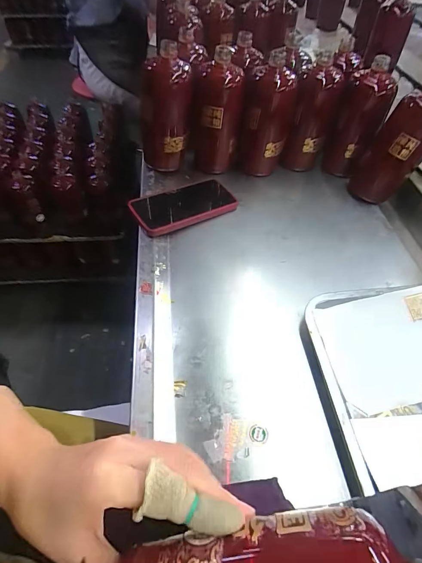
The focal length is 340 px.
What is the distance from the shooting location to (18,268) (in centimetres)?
121.7

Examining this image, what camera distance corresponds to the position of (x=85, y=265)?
1.228 metres

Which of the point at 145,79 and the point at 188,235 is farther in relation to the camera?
the point at 145,79

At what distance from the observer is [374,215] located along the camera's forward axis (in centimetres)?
58.8

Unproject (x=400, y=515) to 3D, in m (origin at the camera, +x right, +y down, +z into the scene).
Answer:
(0.129, 0.160, 0.229)

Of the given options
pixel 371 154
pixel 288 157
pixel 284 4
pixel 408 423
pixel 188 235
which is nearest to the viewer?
pixel 408 423

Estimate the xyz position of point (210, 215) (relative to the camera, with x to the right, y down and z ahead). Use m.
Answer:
(-0.001, -0.106, 0.545)

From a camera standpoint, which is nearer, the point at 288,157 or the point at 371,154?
the point at 371,154

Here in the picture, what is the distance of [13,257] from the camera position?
3.956ft

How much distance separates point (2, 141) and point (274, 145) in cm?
96.0

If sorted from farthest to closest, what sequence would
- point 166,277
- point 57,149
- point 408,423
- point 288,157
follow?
point 57,149 → point 288,157 → point 166,277 → point 408,423

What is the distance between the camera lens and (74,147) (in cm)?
110.6

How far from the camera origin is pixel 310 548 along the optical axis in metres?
0.194

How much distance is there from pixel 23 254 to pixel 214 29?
3.079ft

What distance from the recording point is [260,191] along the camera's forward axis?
624 mm

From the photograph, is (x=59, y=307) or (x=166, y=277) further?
(x=59, y=307)

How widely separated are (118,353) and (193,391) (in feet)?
2.843

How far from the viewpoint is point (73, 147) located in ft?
3.606

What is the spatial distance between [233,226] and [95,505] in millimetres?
430

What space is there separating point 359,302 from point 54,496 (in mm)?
376

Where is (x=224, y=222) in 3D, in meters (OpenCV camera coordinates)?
(0.022, -0.097, 0.554)

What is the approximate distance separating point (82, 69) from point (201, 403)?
1520 millimetres

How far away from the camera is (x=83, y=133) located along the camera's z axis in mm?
1196
